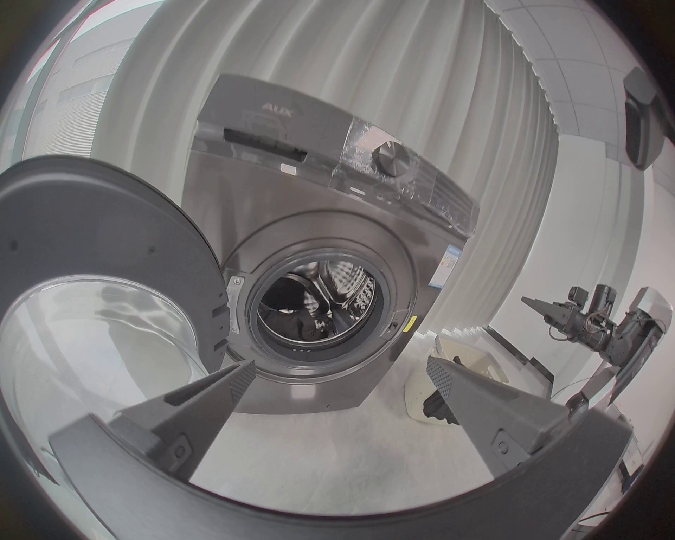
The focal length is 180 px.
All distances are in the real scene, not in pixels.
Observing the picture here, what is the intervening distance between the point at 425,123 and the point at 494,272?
1.523 metres

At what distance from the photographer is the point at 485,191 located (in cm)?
88.6

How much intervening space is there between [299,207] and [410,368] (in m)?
1.114

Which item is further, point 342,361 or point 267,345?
point 342,361

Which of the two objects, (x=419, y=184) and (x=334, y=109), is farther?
(x=419, y=184)

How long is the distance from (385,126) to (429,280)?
0.657 metres

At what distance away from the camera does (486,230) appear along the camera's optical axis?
1.060 meters

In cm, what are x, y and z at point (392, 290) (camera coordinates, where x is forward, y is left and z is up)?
(40.5, -12.6, -4.8)

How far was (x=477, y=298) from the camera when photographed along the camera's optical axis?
4.861ft

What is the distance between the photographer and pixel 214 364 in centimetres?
26.6

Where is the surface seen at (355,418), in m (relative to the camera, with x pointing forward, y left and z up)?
(0.607, -0.075, -0.599)

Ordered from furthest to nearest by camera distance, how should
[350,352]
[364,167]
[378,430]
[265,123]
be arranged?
[378,430] → [350,352] → [364,167] → [265,123]

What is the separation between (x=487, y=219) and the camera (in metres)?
1.018

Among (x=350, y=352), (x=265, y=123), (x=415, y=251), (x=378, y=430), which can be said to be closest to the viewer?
(x=265, y=123)

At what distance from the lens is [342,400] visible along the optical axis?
0.571 m

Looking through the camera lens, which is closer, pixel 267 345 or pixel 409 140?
pixel 267 345

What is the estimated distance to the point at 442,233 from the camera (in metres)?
0.360

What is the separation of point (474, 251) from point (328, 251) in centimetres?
126.9

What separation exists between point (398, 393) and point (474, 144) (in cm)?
140.4

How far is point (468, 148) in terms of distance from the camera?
2.505 ft

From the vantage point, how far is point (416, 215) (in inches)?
12.55

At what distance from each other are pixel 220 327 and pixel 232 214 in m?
0.179

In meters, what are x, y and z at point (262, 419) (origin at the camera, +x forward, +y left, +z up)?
(0.485, 0.255, -0.512)
